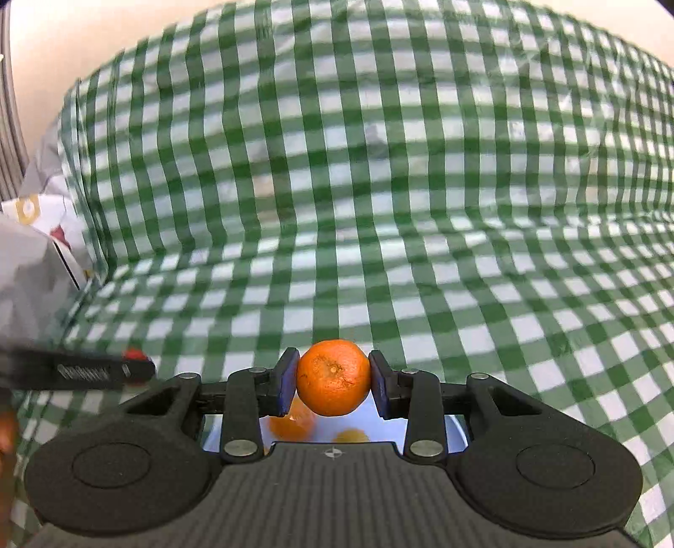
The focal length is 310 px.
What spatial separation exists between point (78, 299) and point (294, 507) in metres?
0.582

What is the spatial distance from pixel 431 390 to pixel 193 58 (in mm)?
568

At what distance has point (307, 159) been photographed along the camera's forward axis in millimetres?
466

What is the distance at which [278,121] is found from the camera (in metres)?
0.434

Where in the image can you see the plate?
(457, 428)

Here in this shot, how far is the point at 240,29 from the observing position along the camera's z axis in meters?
0.370

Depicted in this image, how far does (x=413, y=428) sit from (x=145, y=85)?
2.027ft

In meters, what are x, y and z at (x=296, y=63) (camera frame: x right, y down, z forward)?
(-0.057, -0.332, 0.394)

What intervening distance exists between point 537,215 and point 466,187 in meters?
0.150

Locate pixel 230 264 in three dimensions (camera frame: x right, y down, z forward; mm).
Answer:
(-159, -26, 466)

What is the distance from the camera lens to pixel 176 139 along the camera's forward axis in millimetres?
432

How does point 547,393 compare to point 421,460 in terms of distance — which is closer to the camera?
point 421,460

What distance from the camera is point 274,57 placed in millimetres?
392

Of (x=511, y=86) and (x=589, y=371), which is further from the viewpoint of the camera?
(x=511, y=86)

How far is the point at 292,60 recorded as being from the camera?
15.41 inches

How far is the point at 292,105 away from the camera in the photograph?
424 mm

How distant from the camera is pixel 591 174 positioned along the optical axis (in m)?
0.430

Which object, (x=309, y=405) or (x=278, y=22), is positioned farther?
(x=278, y=22)
